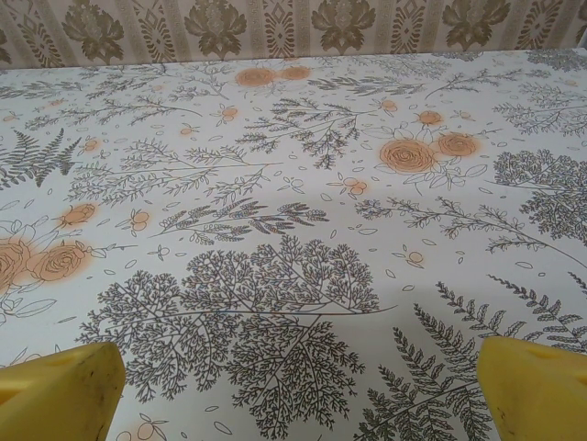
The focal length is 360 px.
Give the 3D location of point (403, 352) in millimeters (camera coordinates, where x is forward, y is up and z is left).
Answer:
(169, -63, -51)

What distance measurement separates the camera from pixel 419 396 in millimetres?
156

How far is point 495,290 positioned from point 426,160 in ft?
0.36

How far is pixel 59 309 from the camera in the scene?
0.633 ft

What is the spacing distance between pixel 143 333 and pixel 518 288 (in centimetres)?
19.7

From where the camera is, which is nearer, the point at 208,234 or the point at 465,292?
the point at 465,292

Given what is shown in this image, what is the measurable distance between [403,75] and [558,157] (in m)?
0.16

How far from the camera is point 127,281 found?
203mm

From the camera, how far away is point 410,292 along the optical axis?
0.19 metres

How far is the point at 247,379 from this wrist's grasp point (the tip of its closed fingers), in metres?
0.08

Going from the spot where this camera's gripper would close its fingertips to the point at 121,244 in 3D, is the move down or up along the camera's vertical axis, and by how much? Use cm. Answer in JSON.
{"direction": "up", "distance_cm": 2.0}

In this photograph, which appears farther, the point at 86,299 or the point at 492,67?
the point at 492,67

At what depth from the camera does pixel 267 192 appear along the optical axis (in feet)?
0.81

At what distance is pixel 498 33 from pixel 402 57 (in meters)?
0.12

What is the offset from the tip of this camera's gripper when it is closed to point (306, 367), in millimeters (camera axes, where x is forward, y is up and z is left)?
(73, -33, -4)

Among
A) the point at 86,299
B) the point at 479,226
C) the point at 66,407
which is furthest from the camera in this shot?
the point at 479,226

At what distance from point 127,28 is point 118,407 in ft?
1.31

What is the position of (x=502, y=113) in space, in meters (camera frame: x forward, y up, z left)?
(0.297, 0.089, -0.172)

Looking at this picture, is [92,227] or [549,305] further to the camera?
[92,227]

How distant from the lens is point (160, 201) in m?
0.24

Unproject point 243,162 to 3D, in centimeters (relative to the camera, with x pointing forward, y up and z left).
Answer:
(27.0, 4.4, 4.0)

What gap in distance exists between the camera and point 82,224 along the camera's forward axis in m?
0.23

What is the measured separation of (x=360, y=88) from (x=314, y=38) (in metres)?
0.12

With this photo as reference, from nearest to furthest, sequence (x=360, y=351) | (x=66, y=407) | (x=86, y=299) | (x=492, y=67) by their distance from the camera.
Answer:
(x=66, y=407)
(x=360, y=351)
(x=86, y=299)
(x=492, y=67)

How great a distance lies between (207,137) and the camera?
0.29 meters

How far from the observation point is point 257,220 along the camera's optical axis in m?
0.23

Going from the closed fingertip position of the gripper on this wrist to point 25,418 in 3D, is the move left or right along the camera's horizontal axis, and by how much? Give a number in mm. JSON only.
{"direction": "left", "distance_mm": 49}
